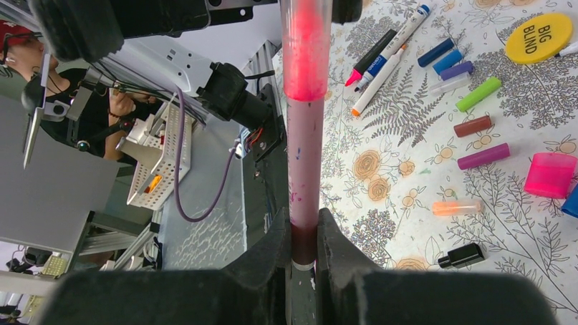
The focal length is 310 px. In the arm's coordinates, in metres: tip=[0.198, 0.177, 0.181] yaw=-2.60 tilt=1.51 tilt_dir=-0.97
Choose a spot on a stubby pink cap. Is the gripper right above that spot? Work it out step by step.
Stubby pink cap: pixel (553, 165)
Going straight down, the gripper lands at: (458, 284)
Gap right in the picture ≈ 0.095 m
Gap up in the picture ≈ 0.063 m
Picture right, in the arm's axes = (cos(yaw), sin(yaw)) = (cos(-2.60), sin(-2.60)) = (-0.857, -0.516)
Picture up, in the arm's axes = (-sin(yaw), cos(yaw)) = (0.516, -0.857)
Move = gap right × picture right + gap up × picture up = 0.095 × (-0.857, -0.516) + 0.063 × (0.516, -0.857) = (-0.049, -0.103) m
Goal = tip + move = (0.198, 0.177) + (-0.049, -0.103) = (0.149, 0.074) m
Distance to move = √((-0.049)² + (-0.103)²) = 0.114 m
Lined up (within 0.02 m)? 0.114 ≥ 0.02, so no
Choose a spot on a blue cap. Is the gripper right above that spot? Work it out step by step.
Blue cap: pixel (454, 56)
Going straight down, the gripper lands at: (458, 284)
Gap right in the picture ≈ 0.065 m
Gap up in the picture ≈ 0.229 m
Picture right, in the arm's axes = (cos(yaw), sin(yaw)) = (cos(-2.60), sin(-2.60)) = (-0.857, -0.516)
Picture up, in the arm's axes = (-sin(yaw), cos(yaw)) = (0.516, -0.857)
Move = gap right × picture right + gap up × picture up = 0.065 × (-0.857, -0.516) + 0.229 × (0.516, -0.857) = (0.062, -0.230) m
Goal = tip + move = (0.198, 0.177) + (0.062, -0.230) = (0.260, -0.053) m
Distance to move = √(0.062² + (-0.230)²) = 0.238 m
Lined up (within 0.02 m)? 0.238 ≥ 0.02, so no
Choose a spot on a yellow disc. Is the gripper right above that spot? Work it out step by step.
Yellow disc: pixel (541, 37)
Going straight down, the gripper lands at: (458, 284)
Gap right in the picture ≈ 0.133 m
Gap up in the picture ≈ 0.191 m
Picture right, in the arm's axes = (cos(yaw), sin(yaw)) = (cos(-2.60), sin(-2.60)) = (-0.857, -0.516)
Picture up, in the arm's axes = (-sin(yaw), cos(yaw)) = (0.516, -0.857)
Move = gap right × picture right + gap up × picture up = 0.133 × (-0.857, -0.516) + 0.191 × (0.516, -0.857) = (-0.015, -0.232) m
Goal = tip + move = (0.198, 0.177) + (-0.015, -0.232) = (0.183, -0.055) m
Distance to move = √((-0.015)² + (-0.232)²) = 0.232 m
Lined up (within 0.02 m)? 0.232 ≥ 0.02, so no
